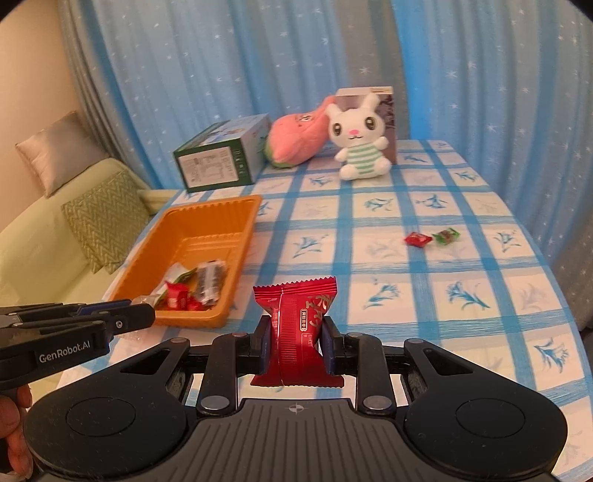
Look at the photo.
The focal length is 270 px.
Estimate depth: the red snack packet seen at 297,326.
12.8cm
Where along the depth axis is the small red candy seen at 419,238, counting from the camera?
40.1cm
How much distance separates the camera from the tray seen at 208,218?
52.1cm
Checking: how far is the small green candy seen at 446,235 from my camera right now?
39.9cm
